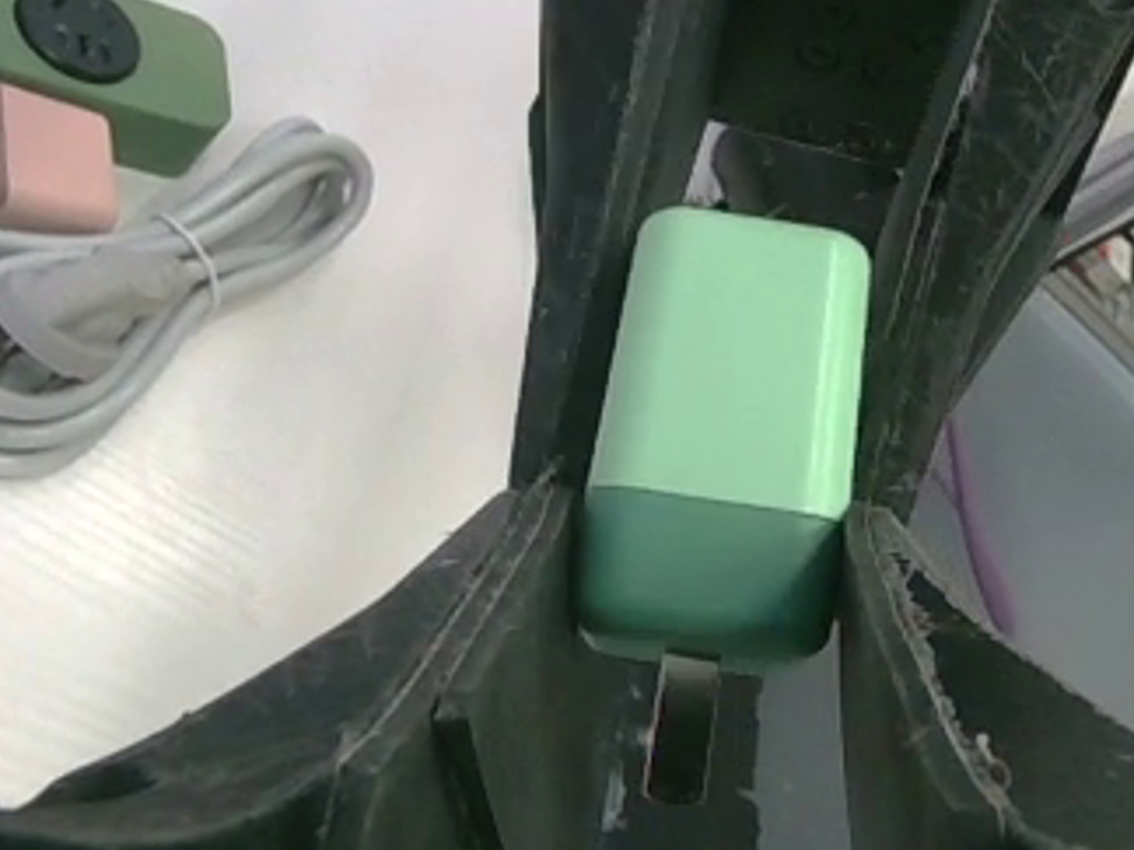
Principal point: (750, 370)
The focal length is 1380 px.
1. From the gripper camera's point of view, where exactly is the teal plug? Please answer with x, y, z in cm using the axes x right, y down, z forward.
-0.2, 0.4, 13.6
